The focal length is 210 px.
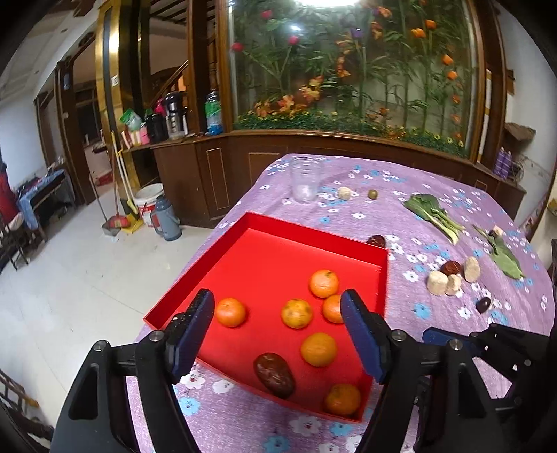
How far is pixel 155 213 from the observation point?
1.46 meters

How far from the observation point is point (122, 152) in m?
1.42

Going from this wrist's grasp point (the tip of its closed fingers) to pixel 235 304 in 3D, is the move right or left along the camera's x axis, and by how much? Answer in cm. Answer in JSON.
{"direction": "left", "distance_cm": 4.5}

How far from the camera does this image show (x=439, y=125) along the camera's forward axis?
1021mm

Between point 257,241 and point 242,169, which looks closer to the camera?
point 257,241

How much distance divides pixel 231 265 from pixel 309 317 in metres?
0.14

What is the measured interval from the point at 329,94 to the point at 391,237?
117.7cm

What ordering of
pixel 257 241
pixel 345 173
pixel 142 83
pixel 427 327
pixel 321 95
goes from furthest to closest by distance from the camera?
pixel 142 83
pixel 321 95
pixel 345 173
pixel 257 241
pixel 427 327

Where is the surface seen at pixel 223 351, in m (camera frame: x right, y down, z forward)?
(-0.058, 0.123, 0.199)

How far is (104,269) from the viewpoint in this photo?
4.306ft

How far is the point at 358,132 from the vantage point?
1200 millimetres

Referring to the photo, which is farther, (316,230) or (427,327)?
(316,230)

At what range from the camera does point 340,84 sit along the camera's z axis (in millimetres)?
1052

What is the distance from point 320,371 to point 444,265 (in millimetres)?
252

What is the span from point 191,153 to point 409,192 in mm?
1331

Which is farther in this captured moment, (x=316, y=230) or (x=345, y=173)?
(x=345, y=173)

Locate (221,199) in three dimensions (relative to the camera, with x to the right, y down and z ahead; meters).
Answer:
(-0.438, -0.273, 1.598)

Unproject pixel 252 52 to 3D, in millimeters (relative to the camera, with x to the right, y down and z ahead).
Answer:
(-170, -1203, 1021)

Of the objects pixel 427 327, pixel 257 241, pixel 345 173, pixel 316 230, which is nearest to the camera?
pixel 427 327

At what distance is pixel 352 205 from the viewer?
0.45 meters

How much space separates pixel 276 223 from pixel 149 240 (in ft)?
5.44

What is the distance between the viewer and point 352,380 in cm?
17.0

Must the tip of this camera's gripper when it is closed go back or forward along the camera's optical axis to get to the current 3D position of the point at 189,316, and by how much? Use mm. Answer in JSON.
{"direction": "back", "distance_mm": 45}

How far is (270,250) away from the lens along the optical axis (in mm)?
326

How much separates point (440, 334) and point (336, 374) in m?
0.11

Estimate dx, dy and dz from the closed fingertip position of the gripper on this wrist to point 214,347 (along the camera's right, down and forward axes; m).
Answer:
(-0.068, 0.086, 0.070)

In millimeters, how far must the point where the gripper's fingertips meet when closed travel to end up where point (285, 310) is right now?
97
